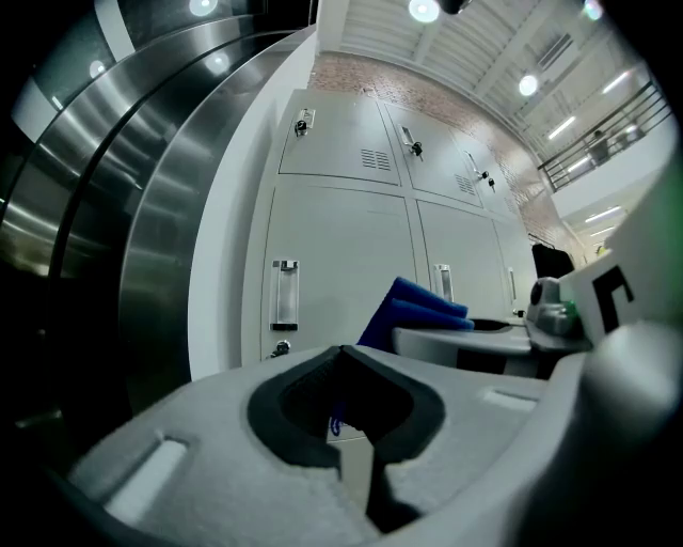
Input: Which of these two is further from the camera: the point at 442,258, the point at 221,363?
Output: The point at 442,258.
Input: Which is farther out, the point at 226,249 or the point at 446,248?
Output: The point at 446,248.
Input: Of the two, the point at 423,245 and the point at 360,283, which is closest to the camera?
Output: The point at 360,283.
